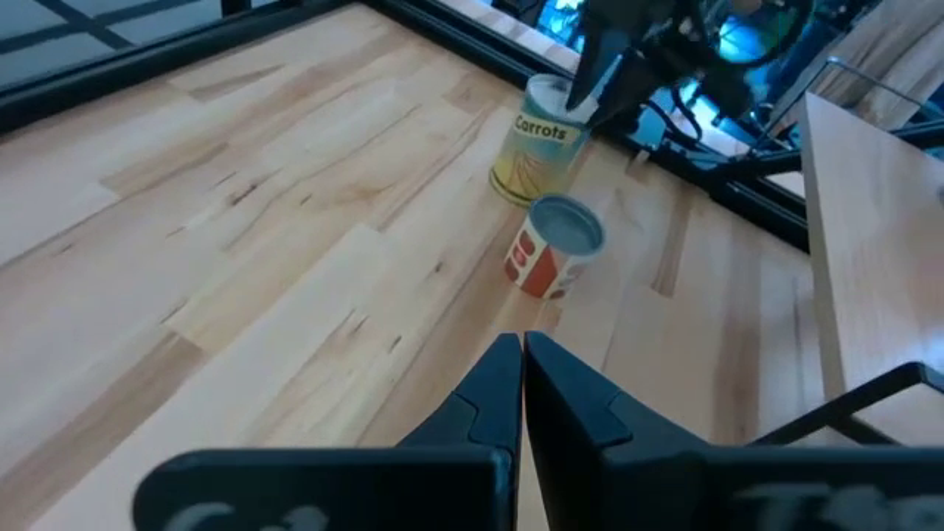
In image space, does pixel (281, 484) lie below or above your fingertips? below
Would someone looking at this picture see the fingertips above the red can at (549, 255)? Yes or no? no
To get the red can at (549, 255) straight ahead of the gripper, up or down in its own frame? down
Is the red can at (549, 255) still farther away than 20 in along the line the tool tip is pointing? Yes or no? no
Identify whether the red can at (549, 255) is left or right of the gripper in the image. right
